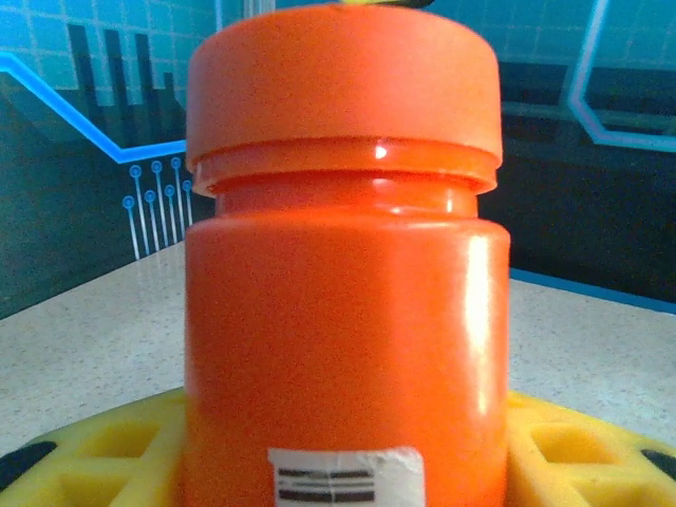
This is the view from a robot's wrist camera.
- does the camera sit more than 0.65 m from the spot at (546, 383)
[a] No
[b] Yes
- a
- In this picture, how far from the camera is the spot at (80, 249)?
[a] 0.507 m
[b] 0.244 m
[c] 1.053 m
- a
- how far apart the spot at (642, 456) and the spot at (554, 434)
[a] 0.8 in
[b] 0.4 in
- b
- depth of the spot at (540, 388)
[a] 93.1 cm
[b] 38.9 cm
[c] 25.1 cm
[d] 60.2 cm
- b
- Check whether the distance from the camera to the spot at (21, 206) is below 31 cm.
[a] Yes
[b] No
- b
